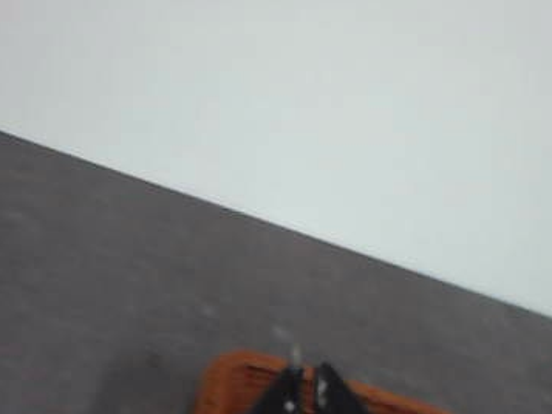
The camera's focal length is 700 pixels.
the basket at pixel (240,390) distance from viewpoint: 45.0 cm
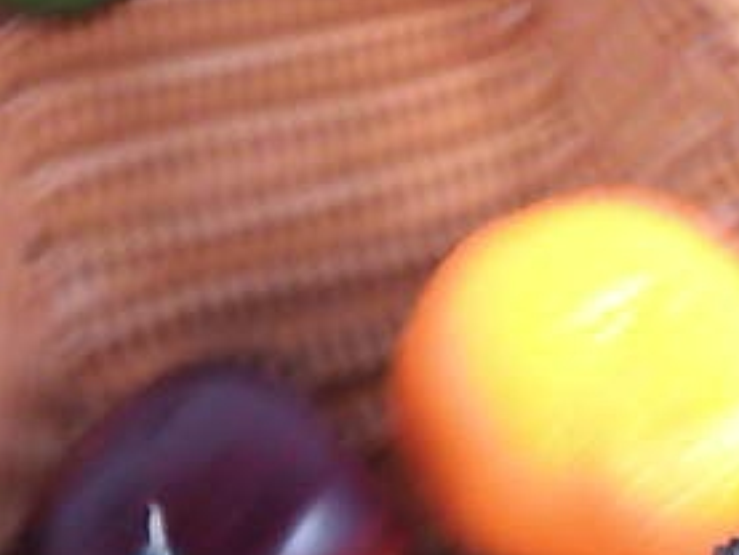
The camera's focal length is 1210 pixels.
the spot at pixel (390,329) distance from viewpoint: 27.6 cm
